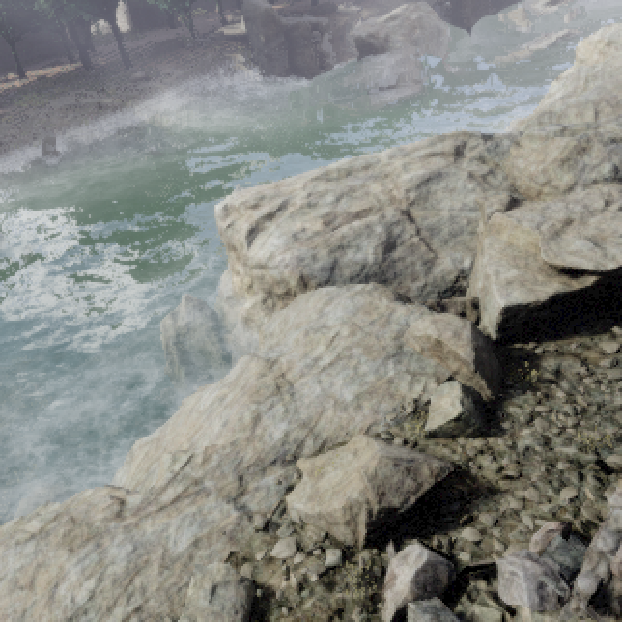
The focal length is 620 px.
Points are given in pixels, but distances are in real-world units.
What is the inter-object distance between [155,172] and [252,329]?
14.6m

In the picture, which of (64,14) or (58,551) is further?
(64,14)

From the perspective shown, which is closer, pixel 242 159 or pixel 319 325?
pixel 319 325

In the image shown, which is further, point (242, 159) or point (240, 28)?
point (240, 28)

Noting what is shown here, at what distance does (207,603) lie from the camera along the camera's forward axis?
6394 millimetres

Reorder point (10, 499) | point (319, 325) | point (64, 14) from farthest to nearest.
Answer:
point (64, 14) → point (10, 499) → point (319, 325)

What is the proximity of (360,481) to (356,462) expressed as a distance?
21.8 inches

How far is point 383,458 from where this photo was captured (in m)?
7.22

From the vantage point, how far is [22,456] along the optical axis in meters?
12.4

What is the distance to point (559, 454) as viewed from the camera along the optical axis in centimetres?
777

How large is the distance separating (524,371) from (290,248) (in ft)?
16.7

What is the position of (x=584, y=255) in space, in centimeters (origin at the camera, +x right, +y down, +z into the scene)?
(397, -91, 986)

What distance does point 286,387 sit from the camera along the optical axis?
9283 millimetres

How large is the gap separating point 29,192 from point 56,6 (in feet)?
49.5

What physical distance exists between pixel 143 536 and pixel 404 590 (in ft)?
9.98

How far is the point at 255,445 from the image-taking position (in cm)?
849

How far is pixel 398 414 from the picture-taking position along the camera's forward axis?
8739mm

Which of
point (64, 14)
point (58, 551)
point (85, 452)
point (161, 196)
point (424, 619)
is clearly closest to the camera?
point (424, 619)

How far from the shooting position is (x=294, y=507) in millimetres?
7515

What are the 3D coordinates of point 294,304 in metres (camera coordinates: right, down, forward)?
(-0.36, -0.19, 11.58)

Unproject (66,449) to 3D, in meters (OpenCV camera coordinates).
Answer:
(-5.13, 2.81, 12.92)

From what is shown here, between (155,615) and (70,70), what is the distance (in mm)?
39476

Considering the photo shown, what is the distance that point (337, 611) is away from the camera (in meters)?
6.45
